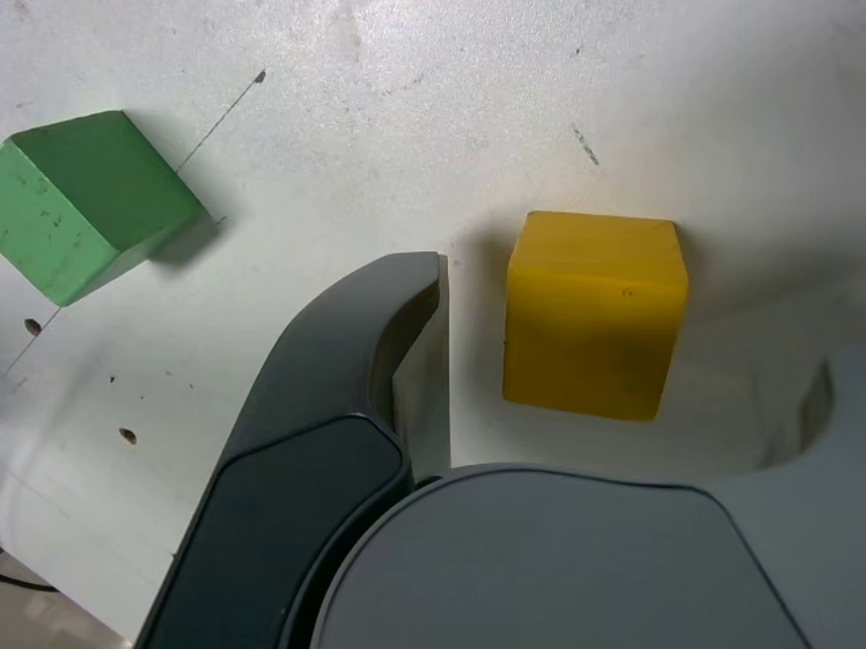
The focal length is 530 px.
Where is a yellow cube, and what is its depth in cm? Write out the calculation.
Position in the image: (593, 314)
Opposite edges: (506, 310), (682, 323)
Span in the image = sqrt((682 - 506)^2 + (323 - 310)^2) = 176 px
True span: about 3.6 cm
Distance from the camera = focal length * true span / span in the image = 530 * 3.6 / 176 = 10.8 cm
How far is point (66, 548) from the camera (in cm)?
36.0
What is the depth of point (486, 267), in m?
0.161
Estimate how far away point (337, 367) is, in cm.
8.6
